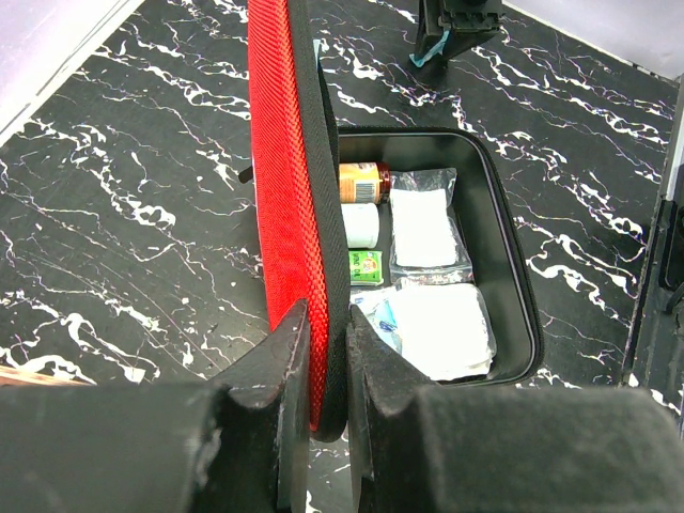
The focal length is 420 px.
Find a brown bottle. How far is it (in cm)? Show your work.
Location: (363, 182)
Endpoints: (364, 162), (364, 203)
Size in pixels = 203 - 162 = 41 px
Actual size ≈ 4.2 cm
Depth = focal length * actual size / size in pixels = 420 * 4.2 / 41 = 43.0 cm
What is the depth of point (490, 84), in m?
0.56
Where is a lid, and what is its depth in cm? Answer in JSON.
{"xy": [279, 160], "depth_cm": 13.5}
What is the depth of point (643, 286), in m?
0.49
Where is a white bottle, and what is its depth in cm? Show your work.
Location: (361, 224)
Endpoints: (360, 205), (362, 248)
Size in pixels = sqrt((362 - 360)^2 + (248 - 205)^2) = 43 px
Actual size ≈ 4.4 cm
Depth = focal length * actual size / size in pixels = 420 * 4.4 / 43 = 43.0 cm
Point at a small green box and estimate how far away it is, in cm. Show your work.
Location: (364, 265)
Endpoints: (366, 250), (366, 284)
Size in pixels = 284 - 250 = 34 px
Actual size ≈ 3.4 cm
Depth = focal length * actual size / size in pixels = 420 * 3.4 / 34 = 42.0 cm
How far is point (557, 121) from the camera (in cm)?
55.7
